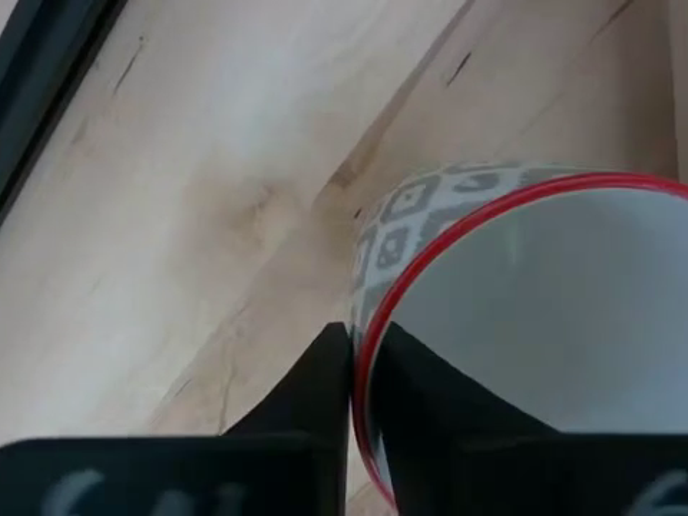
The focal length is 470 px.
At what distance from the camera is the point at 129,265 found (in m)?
0.18

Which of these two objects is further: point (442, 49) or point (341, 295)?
point (341, 295)

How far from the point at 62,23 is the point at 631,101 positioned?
20.1 cm

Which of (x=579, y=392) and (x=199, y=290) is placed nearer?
(x=579, y=392)

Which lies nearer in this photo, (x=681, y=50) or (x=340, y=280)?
(x=681, y=50)

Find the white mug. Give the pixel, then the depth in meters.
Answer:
(541, 330), 0.125 meters

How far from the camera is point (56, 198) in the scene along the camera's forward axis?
0.575 ft

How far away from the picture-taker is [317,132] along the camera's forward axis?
0.17m

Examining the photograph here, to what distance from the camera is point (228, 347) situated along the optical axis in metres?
0.20

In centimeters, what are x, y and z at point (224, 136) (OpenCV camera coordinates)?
(-4.5, -4.6, 17.2)

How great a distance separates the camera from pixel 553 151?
18.0 cm

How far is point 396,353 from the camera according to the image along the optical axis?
0.284 ft

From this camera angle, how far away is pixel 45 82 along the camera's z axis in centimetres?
15.2

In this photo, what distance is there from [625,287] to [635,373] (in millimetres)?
21

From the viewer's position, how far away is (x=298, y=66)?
0.547 ft

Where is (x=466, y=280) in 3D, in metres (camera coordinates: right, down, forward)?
(0.032, 0.006, 0.123)

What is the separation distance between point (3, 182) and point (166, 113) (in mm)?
67
